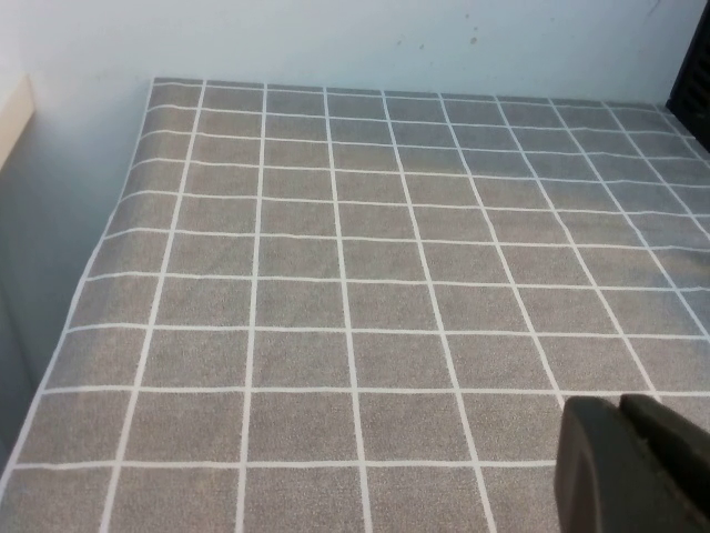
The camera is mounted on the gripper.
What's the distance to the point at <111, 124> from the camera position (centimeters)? about 60.5 cm
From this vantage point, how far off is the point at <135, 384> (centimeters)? about 32.1 cm
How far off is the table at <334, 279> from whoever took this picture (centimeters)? about 39.6 cm
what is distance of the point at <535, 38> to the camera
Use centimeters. about 59.7 cm
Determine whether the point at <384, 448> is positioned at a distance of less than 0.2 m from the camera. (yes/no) no
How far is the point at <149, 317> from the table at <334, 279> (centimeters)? about 10.7 cm
